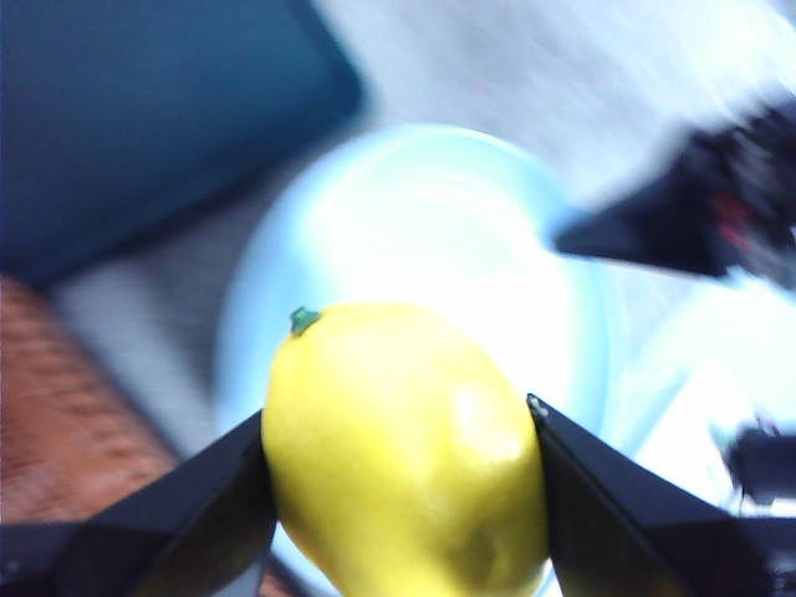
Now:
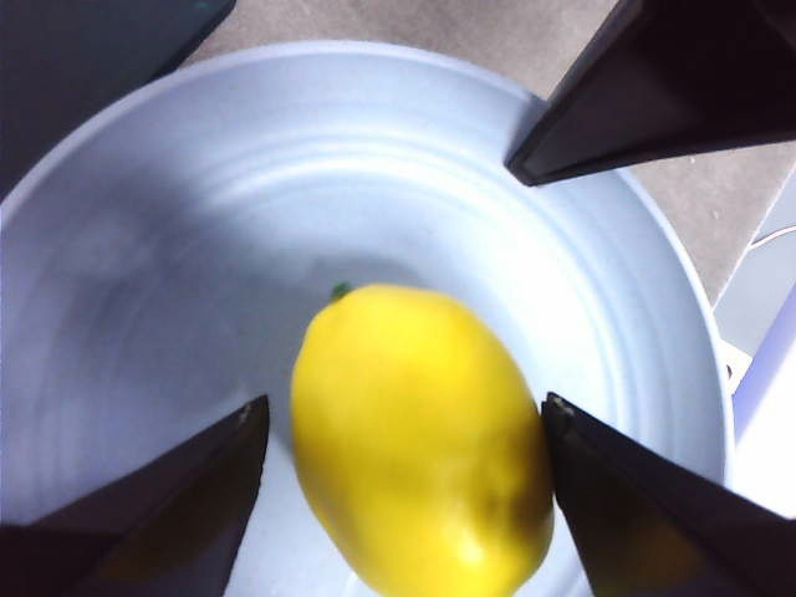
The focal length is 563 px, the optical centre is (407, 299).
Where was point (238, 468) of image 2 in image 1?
on the gripper
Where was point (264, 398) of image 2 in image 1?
on the gripper
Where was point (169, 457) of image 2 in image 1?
on the gripper
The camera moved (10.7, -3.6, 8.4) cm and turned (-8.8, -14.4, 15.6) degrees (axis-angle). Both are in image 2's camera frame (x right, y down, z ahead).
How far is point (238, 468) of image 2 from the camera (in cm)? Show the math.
Same point in image 1: it moves with the camera, so can't triangulate
Depth by eye ≈ 11.1 cm
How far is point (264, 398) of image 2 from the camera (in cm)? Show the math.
Same point in image 1: it moves with the camera, so can't triangulate
Depth by eye ≈ 13.5 cm
